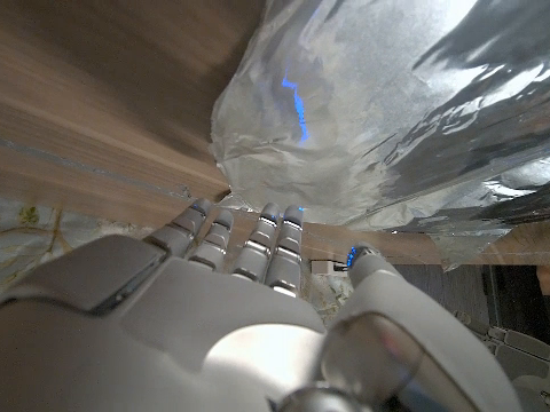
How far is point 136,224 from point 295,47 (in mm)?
493

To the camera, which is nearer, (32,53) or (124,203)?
(32,53)

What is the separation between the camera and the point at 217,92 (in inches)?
5.45

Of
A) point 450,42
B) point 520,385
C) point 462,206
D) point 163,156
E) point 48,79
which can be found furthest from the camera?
point 520,385

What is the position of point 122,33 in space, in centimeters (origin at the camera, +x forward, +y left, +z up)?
(10.7, 6.5, 6.8)

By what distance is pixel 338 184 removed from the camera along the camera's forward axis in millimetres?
250

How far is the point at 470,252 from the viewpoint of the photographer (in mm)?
383

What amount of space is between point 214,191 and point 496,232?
37.1cm

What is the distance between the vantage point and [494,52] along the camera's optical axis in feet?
0.364

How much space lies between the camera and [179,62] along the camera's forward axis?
12.0cm

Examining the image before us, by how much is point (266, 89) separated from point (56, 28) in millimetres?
94

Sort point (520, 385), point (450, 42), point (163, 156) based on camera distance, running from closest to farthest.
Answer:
point (450, 42), point (163, 156), point (520, 385)

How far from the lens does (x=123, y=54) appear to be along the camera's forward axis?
4.59 inches

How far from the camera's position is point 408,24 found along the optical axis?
10.1 centimetres

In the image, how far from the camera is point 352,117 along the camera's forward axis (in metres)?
0.154

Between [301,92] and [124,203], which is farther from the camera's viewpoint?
[124,203]

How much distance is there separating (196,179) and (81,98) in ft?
0.391

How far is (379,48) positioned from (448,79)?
0.040 meters

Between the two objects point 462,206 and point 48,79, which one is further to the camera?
point 462,206

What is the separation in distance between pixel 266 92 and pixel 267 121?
24 mm

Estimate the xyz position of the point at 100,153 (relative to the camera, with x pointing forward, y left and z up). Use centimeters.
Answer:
(21.2, 15.1, 4.1)

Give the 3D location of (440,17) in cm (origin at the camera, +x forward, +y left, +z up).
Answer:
(9.9, -6.0, 6.3)

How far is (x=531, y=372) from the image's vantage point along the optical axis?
0.346 meters
